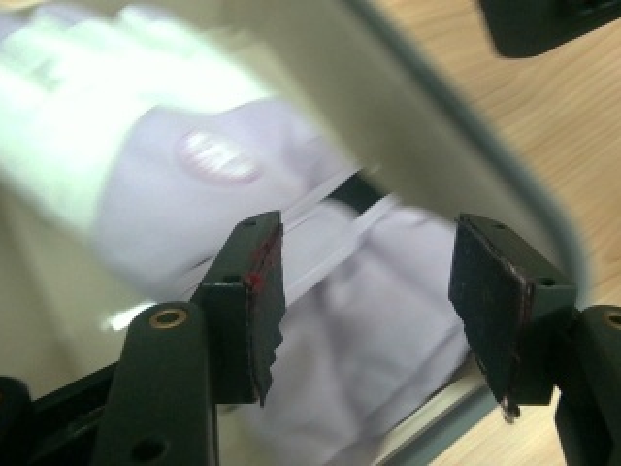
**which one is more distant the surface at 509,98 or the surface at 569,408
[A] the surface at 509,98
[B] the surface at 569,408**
A

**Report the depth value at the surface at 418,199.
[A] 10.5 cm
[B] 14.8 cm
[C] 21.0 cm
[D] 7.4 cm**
C

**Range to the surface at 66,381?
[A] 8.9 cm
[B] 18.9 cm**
B

